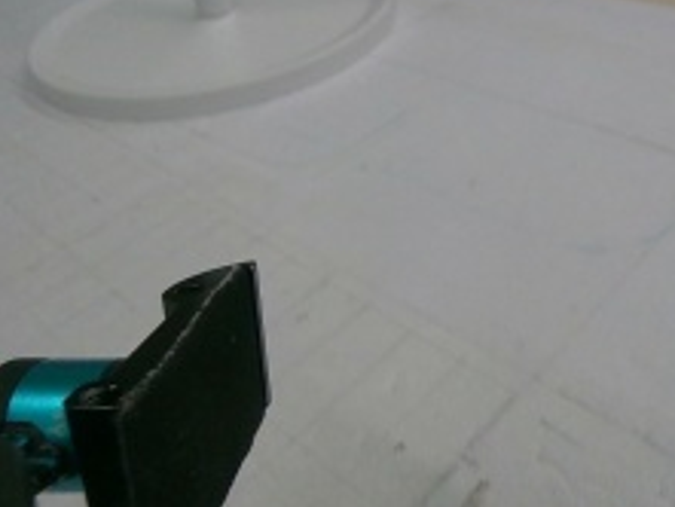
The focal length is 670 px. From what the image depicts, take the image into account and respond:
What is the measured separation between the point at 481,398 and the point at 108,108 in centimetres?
24.7

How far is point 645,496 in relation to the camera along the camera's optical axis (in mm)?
147

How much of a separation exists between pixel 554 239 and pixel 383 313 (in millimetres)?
66

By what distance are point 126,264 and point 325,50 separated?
0.500 ft

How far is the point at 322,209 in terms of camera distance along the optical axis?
0.26 metres

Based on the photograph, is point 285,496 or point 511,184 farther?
point 511,184

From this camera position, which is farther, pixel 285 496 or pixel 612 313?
pixel 612 313

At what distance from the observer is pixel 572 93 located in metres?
0.29

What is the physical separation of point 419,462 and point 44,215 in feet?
0.65

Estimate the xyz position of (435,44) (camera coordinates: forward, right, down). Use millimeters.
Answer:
(356, 53, -112)

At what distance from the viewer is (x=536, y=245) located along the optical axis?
0.731 ft

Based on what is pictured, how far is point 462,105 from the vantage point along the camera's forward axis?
0.30 m

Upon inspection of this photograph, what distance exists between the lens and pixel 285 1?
402mm

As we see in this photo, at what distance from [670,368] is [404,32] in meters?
0.26

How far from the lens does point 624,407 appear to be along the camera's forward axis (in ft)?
0.54

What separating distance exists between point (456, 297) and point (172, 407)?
14.6 cm

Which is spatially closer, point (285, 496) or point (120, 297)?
point (285, 496)

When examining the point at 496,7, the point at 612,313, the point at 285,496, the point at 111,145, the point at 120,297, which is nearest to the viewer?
the point at 285,496

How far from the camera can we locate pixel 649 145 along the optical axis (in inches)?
9.99

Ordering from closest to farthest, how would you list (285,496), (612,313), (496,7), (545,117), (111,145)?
1. (285,496)
2. (612,313)
3. (545,117)
4. (111,145)
5. (496,7)

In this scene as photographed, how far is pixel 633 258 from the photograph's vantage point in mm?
208

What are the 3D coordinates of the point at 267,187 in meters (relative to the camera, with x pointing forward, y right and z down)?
(0.278, -0.027, -0.026)

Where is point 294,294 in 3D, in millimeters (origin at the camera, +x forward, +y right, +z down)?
(227, -13, 14)
